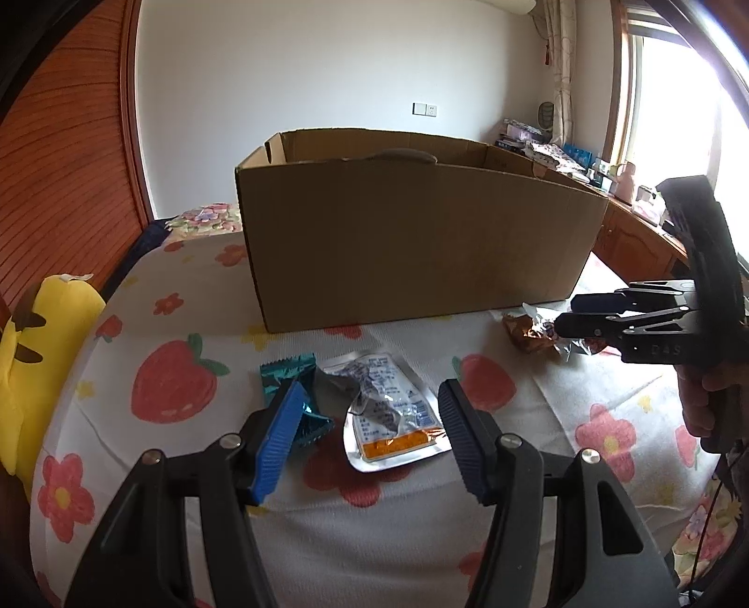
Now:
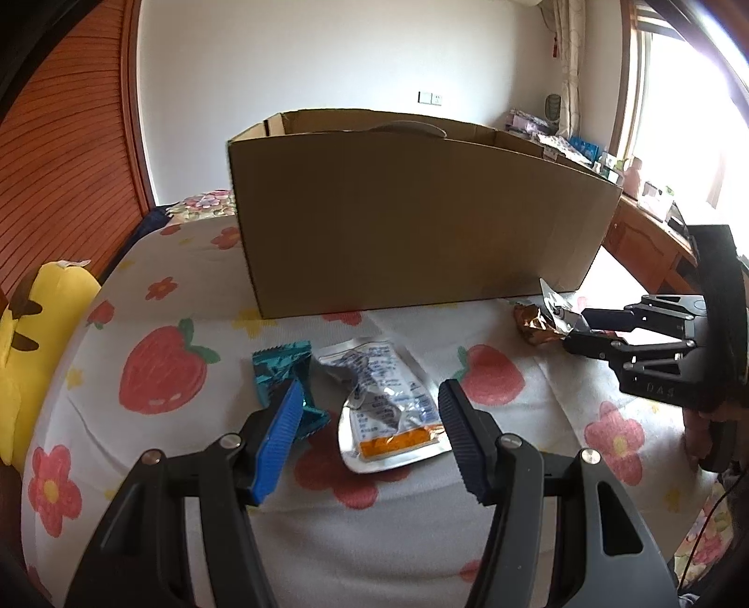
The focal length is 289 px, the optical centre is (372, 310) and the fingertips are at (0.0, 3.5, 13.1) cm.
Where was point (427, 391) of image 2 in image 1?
[423, 398]
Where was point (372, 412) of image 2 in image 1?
[373, 417]
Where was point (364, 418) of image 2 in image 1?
[366, 423]
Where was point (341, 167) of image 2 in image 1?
[340, 194]
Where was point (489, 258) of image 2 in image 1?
[480, 273]
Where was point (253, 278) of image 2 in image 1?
[259, 295]
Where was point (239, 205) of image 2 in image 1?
[247, 230]
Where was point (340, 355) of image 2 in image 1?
[342, 366]
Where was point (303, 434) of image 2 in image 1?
[310, 439]
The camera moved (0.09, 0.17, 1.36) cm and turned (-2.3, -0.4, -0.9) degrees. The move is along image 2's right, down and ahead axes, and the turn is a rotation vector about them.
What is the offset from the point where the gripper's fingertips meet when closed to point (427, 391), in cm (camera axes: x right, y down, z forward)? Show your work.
Match in image 1: (423, 398)
Lens distortion: small
Corrected for the turn = (423, 398) rotated by (2.3, 0.4, 0.9) degrees = (423, 386)
Parallax in y = 386 - 391 = -5 px, too small to triangulate
Depth ≈ 15.7 cm
Right of the camera ≈ 3.1 cm
Down from the camera ≈ 4.6 cm
From the fingertips = (right, down, depth) - fingertips = (3.1, 4.6, 15.7) - (0.0, 3.5, 13.1) = (3.1, 1.1, 2.6) cm
Is that point where the fingertips would close? no
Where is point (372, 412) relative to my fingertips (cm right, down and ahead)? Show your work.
Match in image 1: (373, 417)
Lens distortion: small
Corrected for the turn = (373, 417) rotated by (2.3, 0.4, 0.9) degrees = (373, 404)
Parallax in y = 404 - 412 = -8 px, too small to triangulate
Depth ≈ 13.2 cm
Right of the camera ≈ 0.0 cm
Down from the camera ≈ 4.9 cm
From the fingertips = (right, down, depth) - fingertips = (0.0, 4.9, 13.2) - (0.0, 3.5, 13.1) = (0.0, 1.4, 0.1) cm
Is that point where the fingertips would close? maybe
